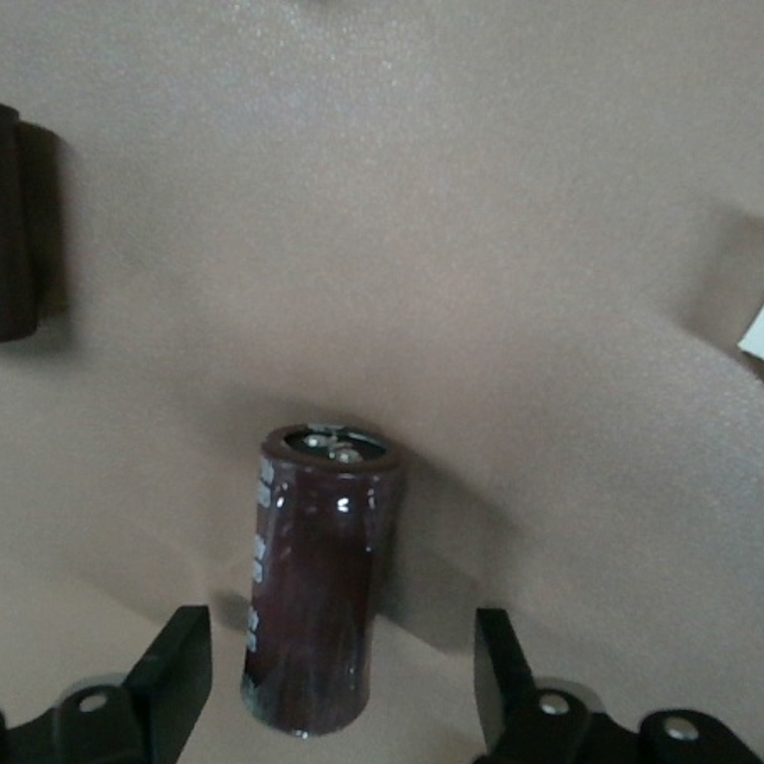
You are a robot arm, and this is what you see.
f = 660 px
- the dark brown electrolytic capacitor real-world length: 6.6 cm
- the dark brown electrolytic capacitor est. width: 2.7 cm
